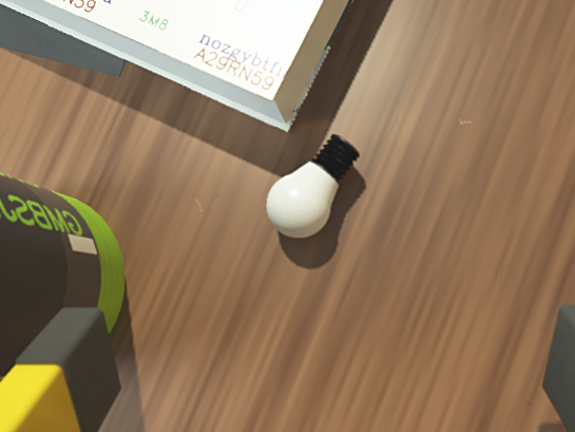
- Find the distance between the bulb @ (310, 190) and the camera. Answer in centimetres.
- 14.7 cm.
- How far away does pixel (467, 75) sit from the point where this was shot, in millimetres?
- 164 mm.
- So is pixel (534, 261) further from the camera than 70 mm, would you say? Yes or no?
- Yes.
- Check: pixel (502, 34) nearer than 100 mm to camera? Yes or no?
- No.
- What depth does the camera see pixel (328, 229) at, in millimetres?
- 163 mm.
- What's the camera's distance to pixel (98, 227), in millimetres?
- 168 mm.
